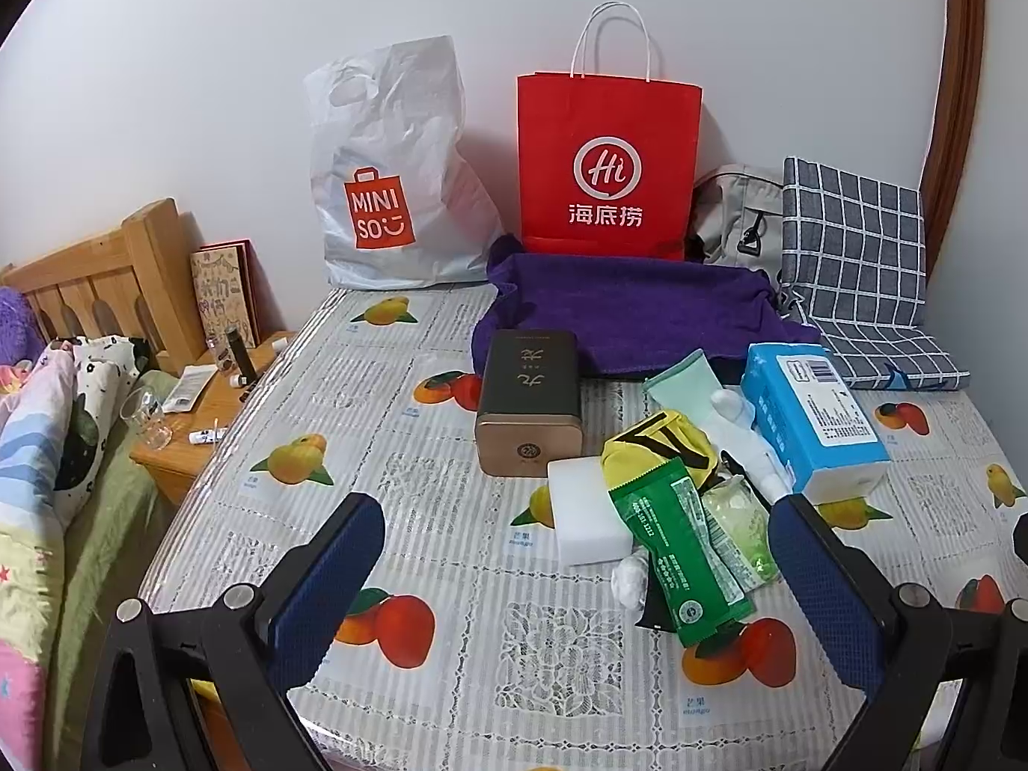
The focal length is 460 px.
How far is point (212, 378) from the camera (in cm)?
66.8
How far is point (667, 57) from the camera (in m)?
0.549
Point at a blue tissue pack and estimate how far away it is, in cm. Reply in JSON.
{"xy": [819, 432], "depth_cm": 33.7}
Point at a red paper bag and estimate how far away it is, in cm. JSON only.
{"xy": [607, 148], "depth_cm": 52.6}
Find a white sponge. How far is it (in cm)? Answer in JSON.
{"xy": [591, 533], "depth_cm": 29.0}
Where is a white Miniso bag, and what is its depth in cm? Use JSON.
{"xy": [408, 216], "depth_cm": 49.3}
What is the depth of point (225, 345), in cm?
66.9
